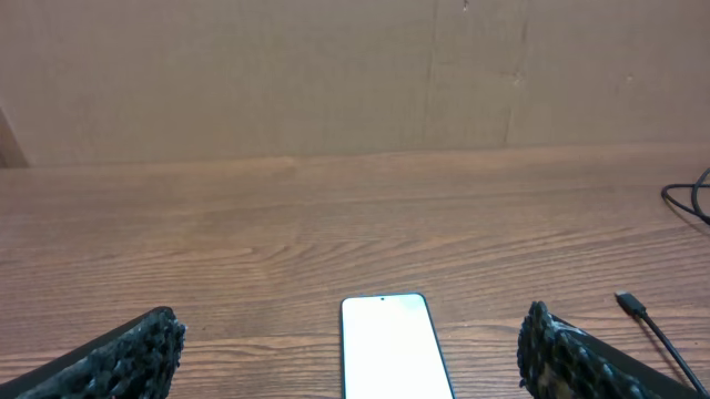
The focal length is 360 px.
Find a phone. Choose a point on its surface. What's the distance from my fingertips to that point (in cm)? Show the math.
Where the fingertips would meet: pixel (352, 327), depth ≈ 9.5 cm
Phone: pixel (393, 359), depth ≈ 27.0 cm
Ahead = object depth − fingertip depth = 27.0 − 9.5 = 17.5 cm
Right of the fingertips ≈ 2.9 cm
Down from the fingertips ≈ 8.6 cm
Straight-line distance = √(ahead² + right² + down²) = √(17.5² + 2.9² + 8.6²) = 19.7 cm
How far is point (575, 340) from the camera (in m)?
0.076
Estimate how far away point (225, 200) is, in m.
0.499
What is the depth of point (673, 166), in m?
0.563
